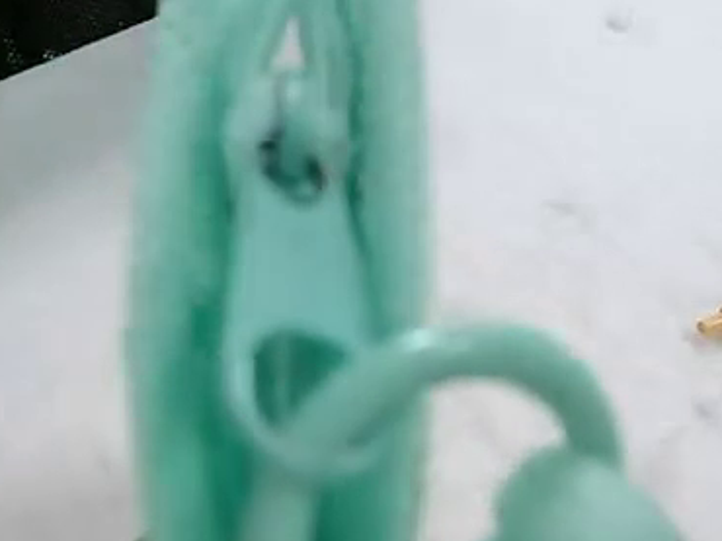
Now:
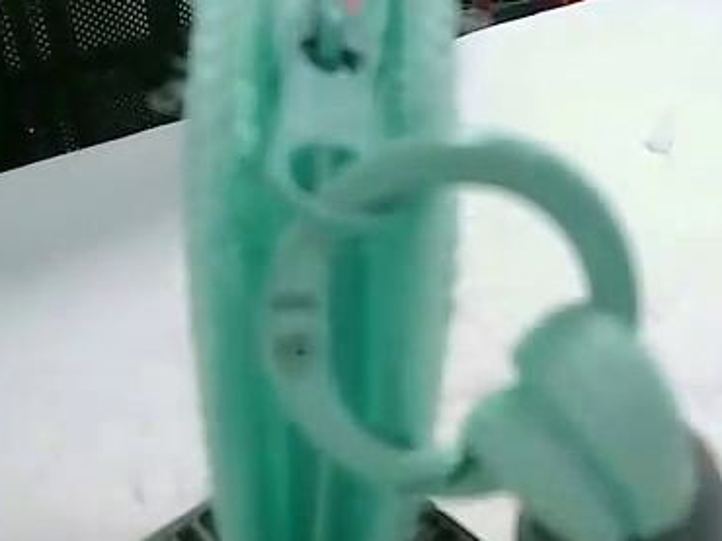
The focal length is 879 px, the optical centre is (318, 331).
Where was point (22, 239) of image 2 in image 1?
out of view
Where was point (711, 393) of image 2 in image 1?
[688, 301]
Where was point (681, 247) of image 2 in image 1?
[656, 139]
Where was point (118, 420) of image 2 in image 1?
[84, 377]
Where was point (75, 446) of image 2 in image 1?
[43, 408]
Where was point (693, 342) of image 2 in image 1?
[669, 246]
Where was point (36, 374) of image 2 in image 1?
out of view
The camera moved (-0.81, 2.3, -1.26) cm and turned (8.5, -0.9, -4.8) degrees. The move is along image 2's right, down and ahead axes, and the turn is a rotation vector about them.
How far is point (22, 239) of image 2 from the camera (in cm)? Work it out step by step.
Same point in image 1: out of view, so can't triangulate
Estimated depth: about 41.5 cm
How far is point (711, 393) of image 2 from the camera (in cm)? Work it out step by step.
Same point in image 1: (688, 301)
Lens distortion: small
Corrected for the turn = (688, 301) rotated by (-8.5, 0.9, 4.8) degrees = (703, 464)
Parallax in y = 464 - 393 = 71 px
Pixels from centre = 464 - 331 = 133 px
Depth = (focal length * move down - pixels from centre * move ahead) / parallax = (879 * 2.3 - 133 * (-1.26)) / 71 = (2021.7 - (-167.58)) / 71 = 2189.28 / 71 = 30.8 cm
